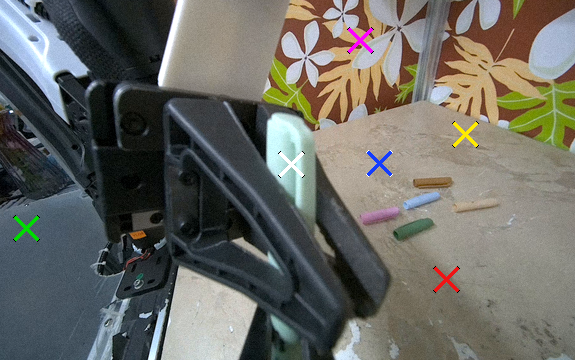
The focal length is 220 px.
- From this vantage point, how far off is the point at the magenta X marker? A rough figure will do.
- 24 inches
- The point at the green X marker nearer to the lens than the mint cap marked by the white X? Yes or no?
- No
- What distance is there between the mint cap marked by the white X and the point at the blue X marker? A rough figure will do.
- 18 inches
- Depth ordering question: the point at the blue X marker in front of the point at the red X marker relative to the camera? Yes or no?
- No
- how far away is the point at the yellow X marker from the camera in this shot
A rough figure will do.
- 20 inches
